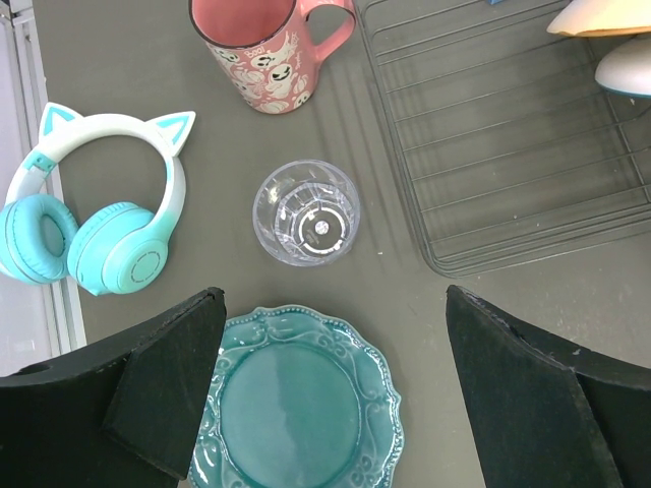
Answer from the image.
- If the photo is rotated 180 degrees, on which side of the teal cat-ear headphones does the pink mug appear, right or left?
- left
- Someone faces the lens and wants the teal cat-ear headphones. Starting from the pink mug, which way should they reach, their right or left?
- right
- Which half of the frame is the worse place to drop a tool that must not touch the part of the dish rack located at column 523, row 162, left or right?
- right
